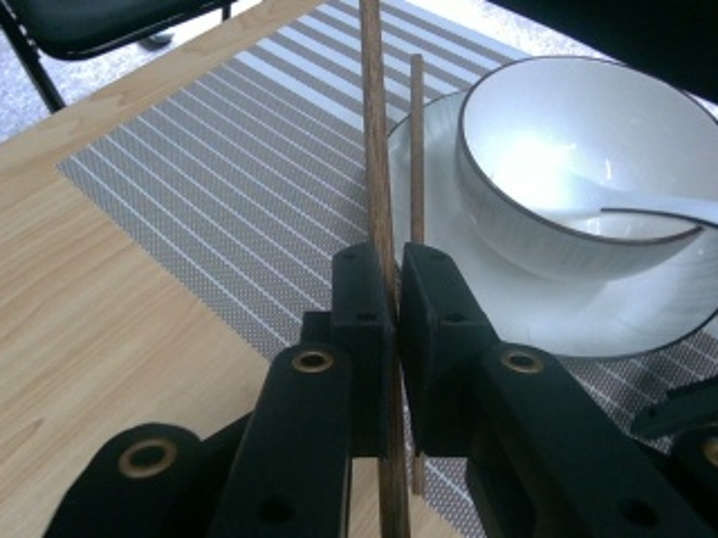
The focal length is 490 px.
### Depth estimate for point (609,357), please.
198 millimetres

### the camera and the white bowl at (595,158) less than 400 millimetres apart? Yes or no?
yes

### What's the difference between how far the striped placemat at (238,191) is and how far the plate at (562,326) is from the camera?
57 millimetres

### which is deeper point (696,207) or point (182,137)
point (182,137)

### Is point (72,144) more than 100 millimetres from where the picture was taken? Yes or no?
yes

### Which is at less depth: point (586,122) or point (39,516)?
point (39,516)

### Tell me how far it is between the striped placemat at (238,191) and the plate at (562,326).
190 millimetres

